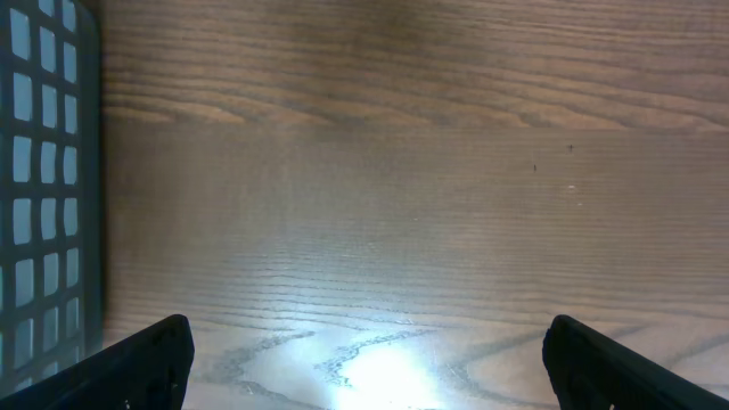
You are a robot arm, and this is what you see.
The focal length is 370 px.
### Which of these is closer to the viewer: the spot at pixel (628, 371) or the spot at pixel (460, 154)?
The spot at pixel (628, 371)

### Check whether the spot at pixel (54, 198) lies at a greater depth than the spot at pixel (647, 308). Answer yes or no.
No

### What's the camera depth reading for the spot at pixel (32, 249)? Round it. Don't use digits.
Twenty-two centimetres

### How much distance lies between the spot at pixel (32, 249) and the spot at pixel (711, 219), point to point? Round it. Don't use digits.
Fifty-four centimetres

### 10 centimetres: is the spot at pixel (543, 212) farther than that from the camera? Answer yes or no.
Yes

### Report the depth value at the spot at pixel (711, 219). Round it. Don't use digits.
Thirty-four centimetres

